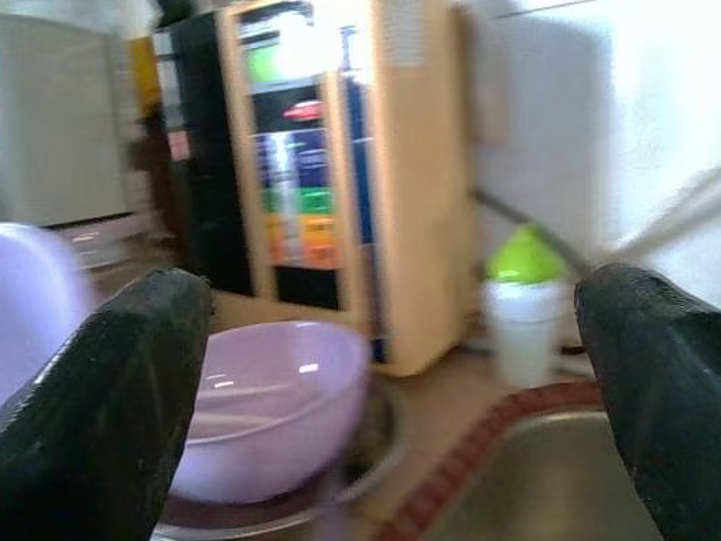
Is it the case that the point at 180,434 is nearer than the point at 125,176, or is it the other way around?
the point at 180,434

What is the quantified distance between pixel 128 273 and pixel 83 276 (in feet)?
0.668

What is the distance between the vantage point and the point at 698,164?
1.265 feet

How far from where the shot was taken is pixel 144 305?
0.077 metres

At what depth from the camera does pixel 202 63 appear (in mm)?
421

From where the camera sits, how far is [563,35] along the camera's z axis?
416mm

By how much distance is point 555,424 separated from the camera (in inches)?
14.76

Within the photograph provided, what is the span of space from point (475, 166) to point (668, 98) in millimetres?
151

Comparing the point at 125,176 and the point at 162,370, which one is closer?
the point at 162,370

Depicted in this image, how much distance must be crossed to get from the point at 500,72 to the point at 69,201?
342 millimetres

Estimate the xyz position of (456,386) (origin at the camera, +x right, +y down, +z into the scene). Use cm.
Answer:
(7.0, 8.5, 41.0)

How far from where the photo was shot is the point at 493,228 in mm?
474

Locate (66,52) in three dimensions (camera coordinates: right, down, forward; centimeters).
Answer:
(-20.4, -15.1, 37.5)

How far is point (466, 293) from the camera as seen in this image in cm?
44.9

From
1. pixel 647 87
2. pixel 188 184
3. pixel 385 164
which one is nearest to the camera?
pixel 385 164

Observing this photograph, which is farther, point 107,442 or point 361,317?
point 361,317

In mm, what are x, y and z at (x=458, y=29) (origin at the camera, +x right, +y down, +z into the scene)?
(72, -177, 400)

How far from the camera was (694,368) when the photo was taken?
6.7cm

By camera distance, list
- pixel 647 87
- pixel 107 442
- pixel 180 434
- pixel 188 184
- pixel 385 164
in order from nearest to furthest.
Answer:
pixel 107 442 < pixel 180 434 < pixel 385 164 < pixel 647 87 < pixel 188 184

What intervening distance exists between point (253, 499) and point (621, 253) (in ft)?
1.052

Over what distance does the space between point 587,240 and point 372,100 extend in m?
0.214

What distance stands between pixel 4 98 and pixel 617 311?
396 millimetres

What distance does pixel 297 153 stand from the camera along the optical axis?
0.385 meters
